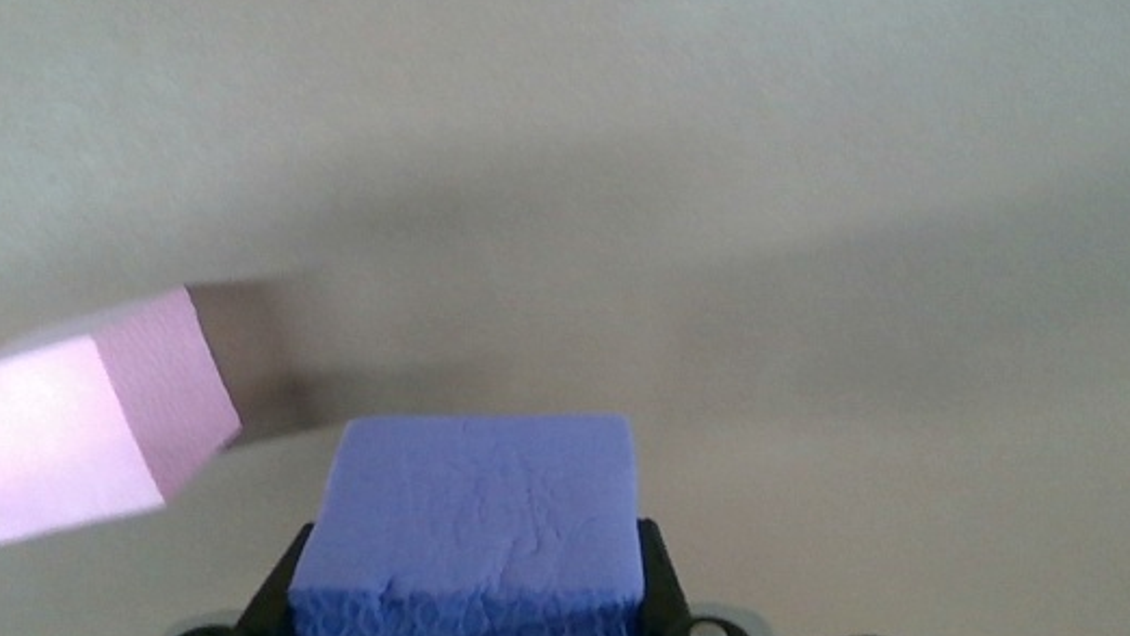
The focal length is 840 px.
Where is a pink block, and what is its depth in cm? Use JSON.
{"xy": [85, 420], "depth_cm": 26.3}
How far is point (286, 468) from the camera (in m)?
0.325
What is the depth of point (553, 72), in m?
0.282
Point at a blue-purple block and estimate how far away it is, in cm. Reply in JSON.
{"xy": [466, 593], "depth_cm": 12.3}
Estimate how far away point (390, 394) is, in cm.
31.4
